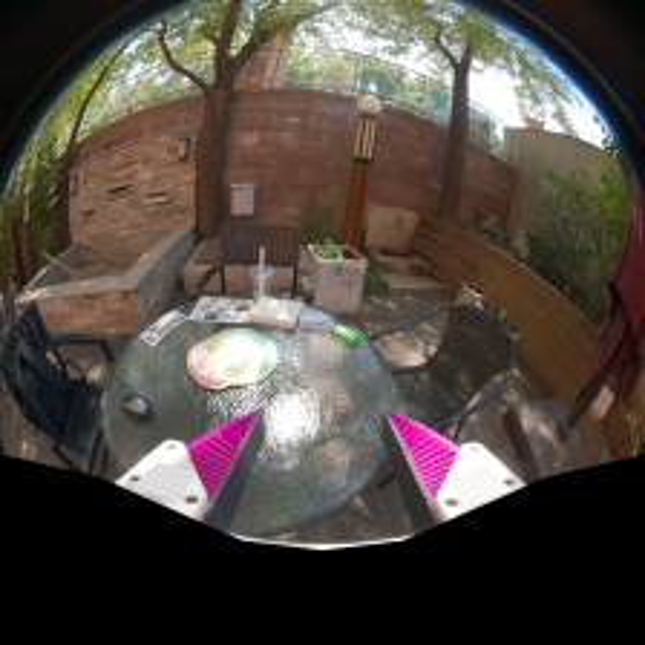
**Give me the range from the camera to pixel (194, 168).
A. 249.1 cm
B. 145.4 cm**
A.

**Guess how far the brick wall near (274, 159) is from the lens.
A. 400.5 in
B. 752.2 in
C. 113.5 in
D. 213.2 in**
C.

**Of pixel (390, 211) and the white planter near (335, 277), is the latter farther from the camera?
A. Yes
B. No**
B.

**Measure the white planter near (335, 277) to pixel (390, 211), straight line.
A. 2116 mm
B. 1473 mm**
A.

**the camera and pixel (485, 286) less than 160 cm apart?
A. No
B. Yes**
A.

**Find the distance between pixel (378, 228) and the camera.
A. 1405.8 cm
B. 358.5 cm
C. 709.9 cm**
B.

